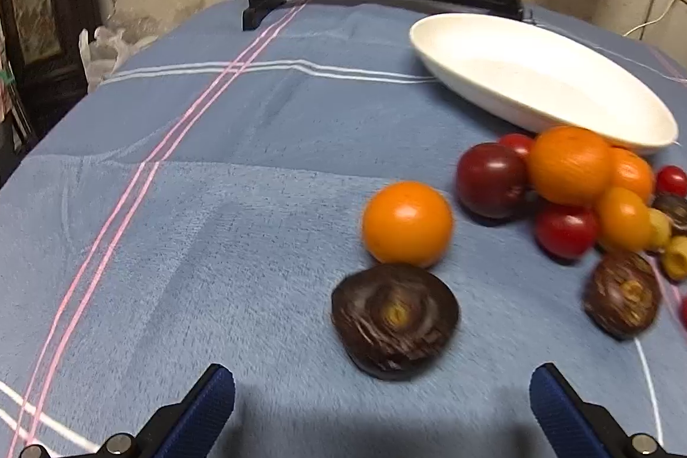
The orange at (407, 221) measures 1.4 inches across.
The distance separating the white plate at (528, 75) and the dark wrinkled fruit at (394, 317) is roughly 11.9 inches.
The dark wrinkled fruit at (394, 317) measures 1.7 inches across.
